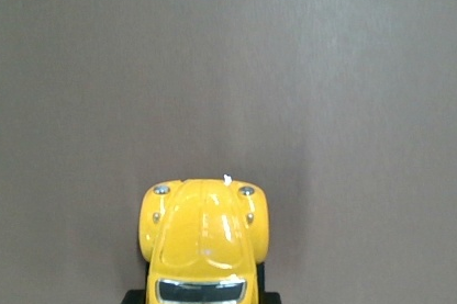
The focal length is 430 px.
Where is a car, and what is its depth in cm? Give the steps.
Pixel: (201, 291)
Opposite edges: (145, 299), (258, 299)
Span in the image = 258 - 145 = 113 px
Physical span ≈ 3.7 cm
Distance = focal length × physical span / span in the image = 430 × 3.7 / 113 = 14.1 cm
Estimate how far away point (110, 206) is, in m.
0.169
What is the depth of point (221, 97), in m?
0.173
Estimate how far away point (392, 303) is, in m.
0.170
